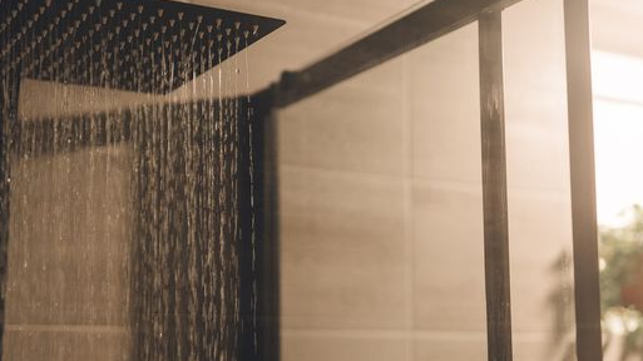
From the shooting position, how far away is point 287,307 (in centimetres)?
144

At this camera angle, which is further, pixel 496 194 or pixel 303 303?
pixel 303 303

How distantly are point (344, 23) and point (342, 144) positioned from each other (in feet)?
1.08

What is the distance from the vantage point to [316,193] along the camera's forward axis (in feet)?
4.69

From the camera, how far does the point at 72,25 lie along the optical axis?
3.61 ft

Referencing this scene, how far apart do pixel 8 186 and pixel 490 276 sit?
633mm

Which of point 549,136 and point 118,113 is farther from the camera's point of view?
point 118,113

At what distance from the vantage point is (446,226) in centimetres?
115

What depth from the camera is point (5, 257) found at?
1.21m

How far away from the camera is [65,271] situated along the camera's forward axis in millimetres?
1293

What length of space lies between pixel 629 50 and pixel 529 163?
0.56ft

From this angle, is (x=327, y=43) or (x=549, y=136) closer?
(x=549, y=136)

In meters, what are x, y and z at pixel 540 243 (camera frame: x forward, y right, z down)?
(1.01, 0.23, 0.07)

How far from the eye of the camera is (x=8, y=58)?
1163 millimetres

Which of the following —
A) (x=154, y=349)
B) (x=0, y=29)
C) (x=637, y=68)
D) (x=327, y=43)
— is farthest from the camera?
(x=327, y=43)

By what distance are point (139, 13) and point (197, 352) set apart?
531 millimetres

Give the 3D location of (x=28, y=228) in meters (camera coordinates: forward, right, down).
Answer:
(1.26, -0.40, 0.06)

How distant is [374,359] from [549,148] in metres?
0.45

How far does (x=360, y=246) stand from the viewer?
138 centimetres

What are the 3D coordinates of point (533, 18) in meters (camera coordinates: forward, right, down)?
(1.05, 0.23, -0.18)

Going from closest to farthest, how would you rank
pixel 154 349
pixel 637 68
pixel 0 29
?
pixel 637 68
pixel 0 29
pixel 154 349

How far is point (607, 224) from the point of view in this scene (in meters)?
0.95

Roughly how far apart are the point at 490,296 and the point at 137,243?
529 millimetres
